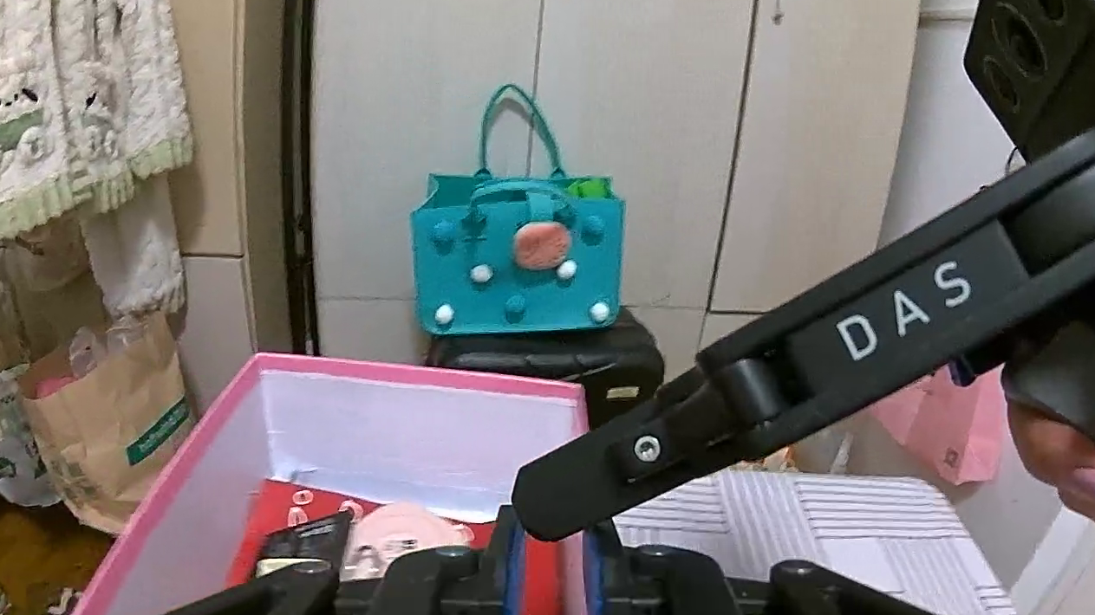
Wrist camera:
**Planning a pinch grasp: is the teal felt bag narrower than the 4.8 inches finger gap?**
No

**From the camera's point of view, is the box or the teal felt bag farther away?**
The teal felt bag

